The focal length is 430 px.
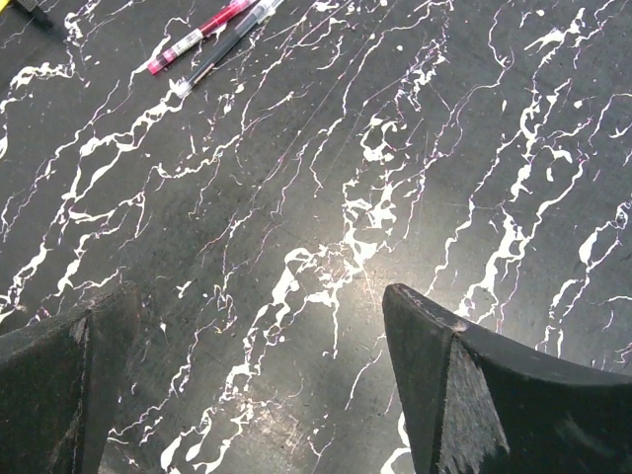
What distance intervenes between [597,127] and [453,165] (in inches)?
4.77

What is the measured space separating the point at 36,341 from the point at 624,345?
0.383 m

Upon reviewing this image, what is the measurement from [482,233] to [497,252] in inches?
0.72

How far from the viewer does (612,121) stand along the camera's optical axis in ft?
1.207

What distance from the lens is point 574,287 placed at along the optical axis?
34.1cm

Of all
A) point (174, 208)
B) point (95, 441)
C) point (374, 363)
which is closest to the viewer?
point (95, 441)

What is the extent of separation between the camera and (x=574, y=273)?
343 mm

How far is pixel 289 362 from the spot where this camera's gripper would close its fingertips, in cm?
20.1

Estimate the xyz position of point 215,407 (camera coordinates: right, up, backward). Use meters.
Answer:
(-0.079, -0.133, -0.327)

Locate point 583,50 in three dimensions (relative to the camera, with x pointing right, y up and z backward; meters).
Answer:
(0.227, 0.159, -0.382)

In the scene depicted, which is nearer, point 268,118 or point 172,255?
point 172,255

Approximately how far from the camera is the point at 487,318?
1.107 ft

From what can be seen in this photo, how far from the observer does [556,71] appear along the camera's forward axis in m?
0.378

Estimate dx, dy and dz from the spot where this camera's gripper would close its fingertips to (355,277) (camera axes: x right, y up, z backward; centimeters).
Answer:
(5.1, -1.4, -19.7)

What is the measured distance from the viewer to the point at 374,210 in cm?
35.6

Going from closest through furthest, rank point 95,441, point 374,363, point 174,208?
point 95,441
point 374,363
point 174,208

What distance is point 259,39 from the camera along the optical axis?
391 mm

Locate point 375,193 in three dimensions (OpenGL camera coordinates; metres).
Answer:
(0.048, 0.036, -0.359)

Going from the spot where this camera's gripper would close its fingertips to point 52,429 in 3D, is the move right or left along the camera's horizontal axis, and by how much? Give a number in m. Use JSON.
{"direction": "left", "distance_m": 0.037}

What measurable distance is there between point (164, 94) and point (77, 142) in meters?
0.091

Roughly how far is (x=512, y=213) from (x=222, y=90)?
0.267 meters

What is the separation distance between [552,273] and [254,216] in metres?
0.239

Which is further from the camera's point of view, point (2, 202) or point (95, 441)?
point (2, 202)

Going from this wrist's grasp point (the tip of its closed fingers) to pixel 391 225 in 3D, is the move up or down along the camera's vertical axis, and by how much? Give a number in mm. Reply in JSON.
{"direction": "up", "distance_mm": 28}

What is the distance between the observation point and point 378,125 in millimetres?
371

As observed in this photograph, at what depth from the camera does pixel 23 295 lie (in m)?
0.347

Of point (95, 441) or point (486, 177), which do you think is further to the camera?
point (486, 177)
